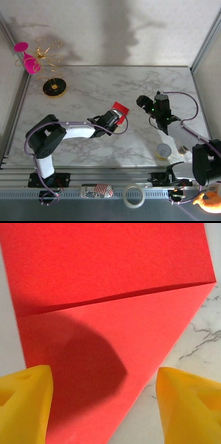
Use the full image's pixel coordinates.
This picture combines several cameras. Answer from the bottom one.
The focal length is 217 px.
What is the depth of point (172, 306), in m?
0.106
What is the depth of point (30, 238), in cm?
12.6
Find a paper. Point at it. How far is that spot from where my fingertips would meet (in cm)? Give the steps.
Where the fingertips would meet: pixel (104, 378), depth: about 9.5 cm
Paper: pixel (97, 262), depth: about 11.7 cm
Forward = object depth - fingertip depth = 11.7 - 9.5 = 2.2 cm
Right of the fingertips: about -0.3 cm
Down from the fingertips: about -5.6 cm
Straight-line distance = sqrt(forward^2 + right^2 + down^2) = sqrt(2.2^2 + (-0.3)^2 + (-5.6)^2) = 6.0 cm
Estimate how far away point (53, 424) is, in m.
0.110
